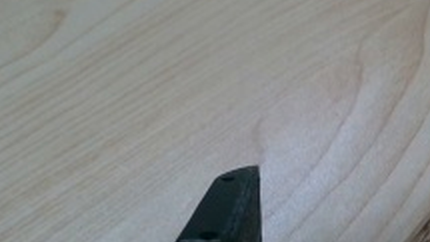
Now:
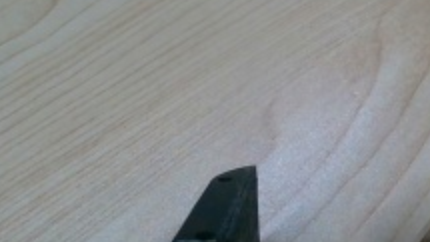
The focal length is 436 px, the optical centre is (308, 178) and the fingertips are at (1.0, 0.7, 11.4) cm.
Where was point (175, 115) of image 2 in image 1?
[169, 131]
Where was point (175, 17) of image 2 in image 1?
[170, 40]
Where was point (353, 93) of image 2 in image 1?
[335, 111]
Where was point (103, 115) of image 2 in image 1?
[102, 131]
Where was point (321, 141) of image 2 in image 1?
[305, 155]
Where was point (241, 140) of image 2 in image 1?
[231, 155]
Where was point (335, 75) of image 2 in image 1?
[318, 95]
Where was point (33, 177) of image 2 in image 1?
[36, 188]
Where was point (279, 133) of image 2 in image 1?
[266, 148]
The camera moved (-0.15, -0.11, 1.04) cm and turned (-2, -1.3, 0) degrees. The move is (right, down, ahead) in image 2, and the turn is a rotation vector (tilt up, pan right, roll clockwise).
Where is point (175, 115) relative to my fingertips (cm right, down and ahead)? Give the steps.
Same point in image 1: (169, 131)
Lens distortion: small
Without the rotation = (169, 131) rotated by (2, 1.3, 0) degrees = (179, 116)
Shift in x = 179 − 175 = 4 px, too small to triangulate
Estimated depth ≈ 13.2 cm
Right of the camera = (x − centre x) × depth / focal length = (175 − 308) × 13.2 / 436 = -4.0 cm
Down from the camera = (y − centre y) × depth / focal length = (115 − 178) × 13.2 / 436 = -1.9 cm
Offset = (right, down, depth) − fingertips = (-4.0, -1.9, 13.2) − (1.0, 0.7, 11.4) = (-5.0, -2.6, 1.8) cm
Would the fingertips close on that exact spot? no
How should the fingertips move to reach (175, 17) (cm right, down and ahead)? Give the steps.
Same point in image 1: (170, 40)
Lens distortion: small
Without the rotation = (170, 40) rotated by (2, 1.3, 0) degrees = (179, 24)
Shift in y = 24 − 17 = 7 px, too small to triangulate
Estimated depth ≈ 15.3 cm
Right of the camera = (x − centre x) × depth / focal length = (175 − 308) × 15.3 / 436 = -4.7 cm
Down from the camera = (y − centre y) × depth / focal length = (17 − 178) × 15.3 / 436 = -5.6 cm
Offset = (right, down, depth) − fingertips = (-4.7, -5.6, 15.3) − (1.0, 0.7, 11.4) = (-5.7, -6.3, 3.9) cm
Would the fingertips close on that exact spot? no
